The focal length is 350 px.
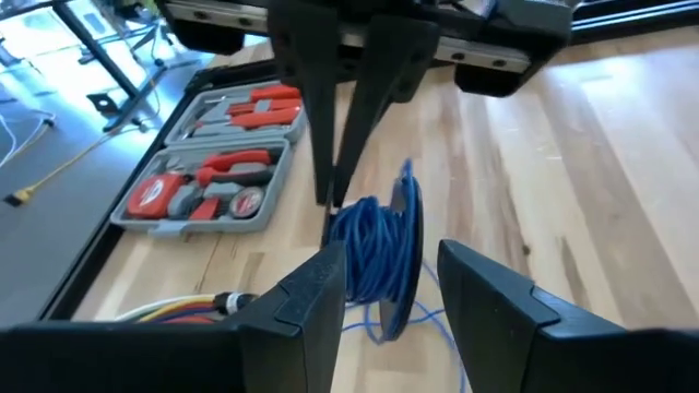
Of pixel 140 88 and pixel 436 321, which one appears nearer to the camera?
pixel 436 321

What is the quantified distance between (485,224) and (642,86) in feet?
0.78

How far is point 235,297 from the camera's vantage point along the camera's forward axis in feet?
1.00

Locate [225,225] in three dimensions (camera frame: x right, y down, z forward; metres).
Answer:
(-0.131, 0.026, 0.364)

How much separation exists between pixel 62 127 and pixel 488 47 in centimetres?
336.6

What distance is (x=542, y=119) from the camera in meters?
0.37

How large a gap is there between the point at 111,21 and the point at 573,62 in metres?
3.37

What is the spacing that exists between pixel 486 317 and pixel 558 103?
386 millimetres

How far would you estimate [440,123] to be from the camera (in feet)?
1.33

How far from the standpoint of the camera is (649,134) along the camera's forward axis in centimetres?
32.3

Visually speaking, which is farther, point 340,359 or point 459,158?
point 459,158

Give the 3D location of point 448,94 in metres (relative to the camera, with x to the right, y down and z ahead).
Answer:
(0.118, -0.130, 0.434)

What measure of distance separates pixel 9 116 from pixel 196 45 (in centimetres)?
403.8

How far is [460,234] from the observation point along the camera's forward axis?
310mm

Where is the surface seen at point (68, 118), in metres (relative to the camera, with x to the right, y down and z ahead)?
(-2.205, -0.632, 2.706)

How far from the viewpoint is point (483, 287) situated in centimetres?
7.3

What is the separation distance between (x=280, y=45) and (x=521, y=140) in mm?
289

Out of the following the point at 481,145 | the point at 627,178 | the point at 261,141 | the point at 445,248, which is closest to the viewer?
the point at 445,248

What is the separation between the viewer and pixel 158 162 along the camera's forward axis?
1.521ft

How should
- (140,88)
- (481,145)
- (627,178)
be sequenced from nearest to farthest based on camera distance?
1. (627,178)
2. (481,145)
3. (140,88)

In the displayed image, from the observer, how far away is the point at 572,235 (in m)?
0.28

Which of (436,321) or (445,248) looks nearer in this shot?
(445,248)

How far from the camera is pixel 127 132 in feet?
7.63
